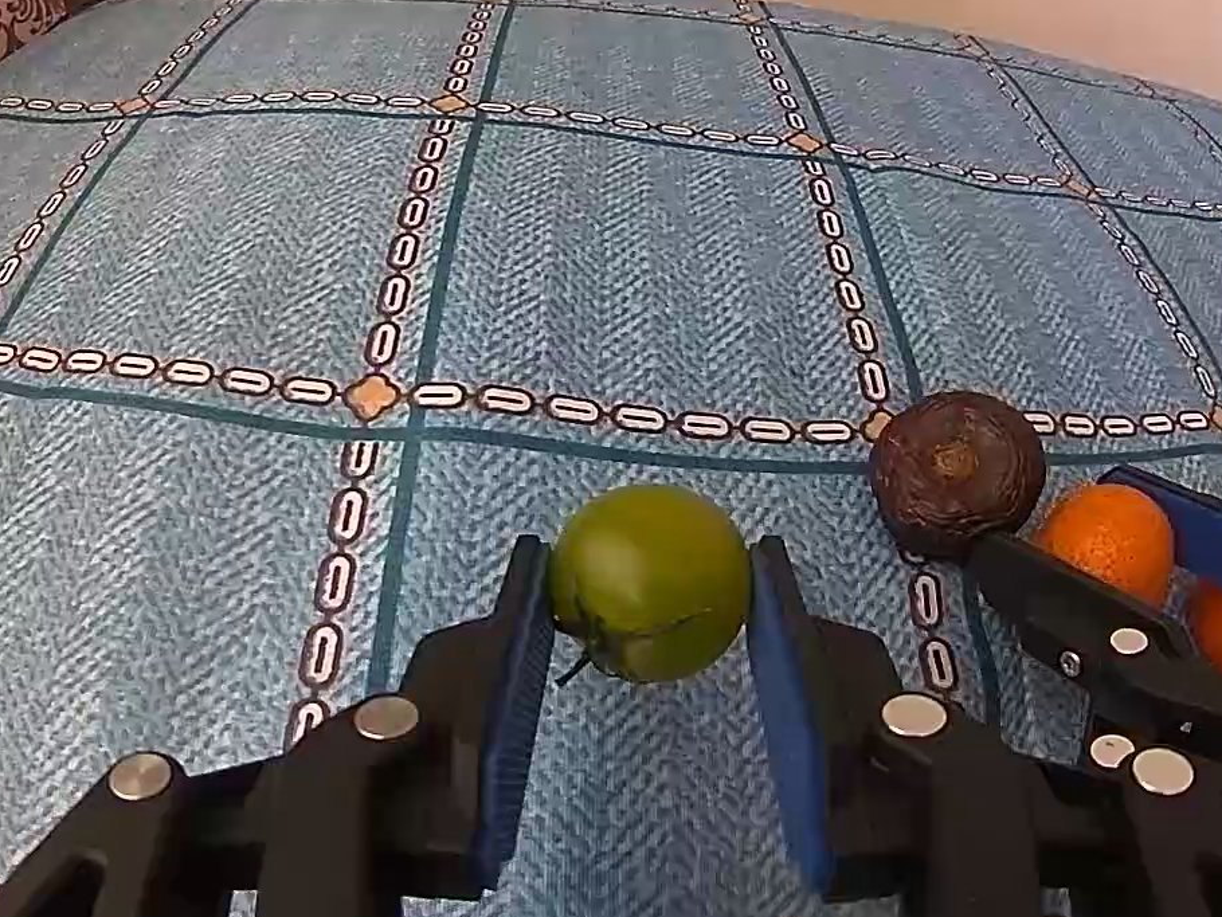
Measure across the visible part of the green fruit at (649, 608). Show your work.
Actual span: about 2.9 cm
Endpoints: (649, 485), (649, 681)
Apparent span = 681 - 485 = 196 px
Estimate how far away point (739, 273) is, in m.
0.237
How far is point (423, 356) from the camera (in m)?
0.197
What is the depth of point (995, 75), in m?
0.384
